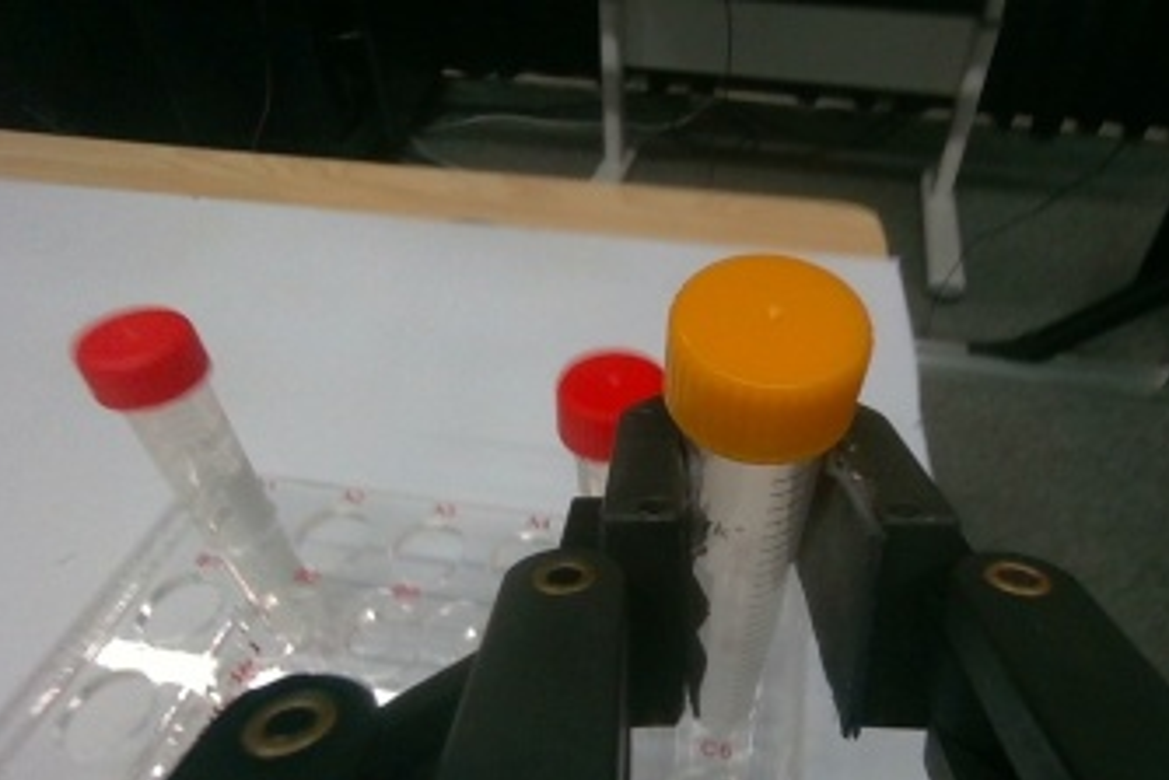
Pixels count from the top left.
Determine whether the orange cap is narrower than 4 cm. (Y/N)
Y
